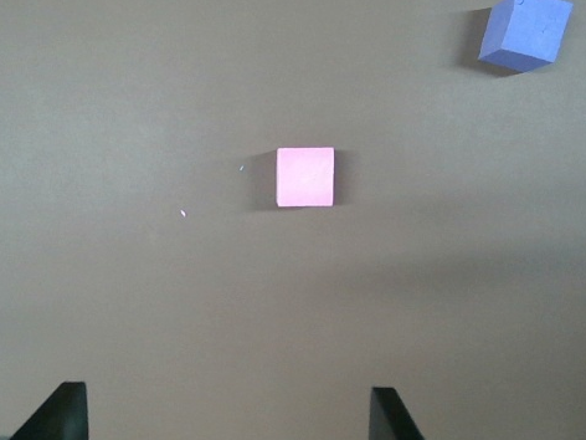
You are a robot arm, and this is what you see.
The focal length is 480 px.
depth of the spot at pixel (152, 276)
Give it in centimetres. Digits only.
58.4
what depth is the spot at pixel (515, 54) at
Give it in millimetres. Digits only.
528
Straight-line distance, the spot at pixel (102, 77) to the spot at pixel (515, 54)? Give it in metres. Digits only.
0.462
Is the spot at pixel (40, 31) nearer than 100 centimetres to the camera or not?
yes
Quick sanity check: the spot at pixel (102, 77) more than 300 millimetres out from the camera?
yes
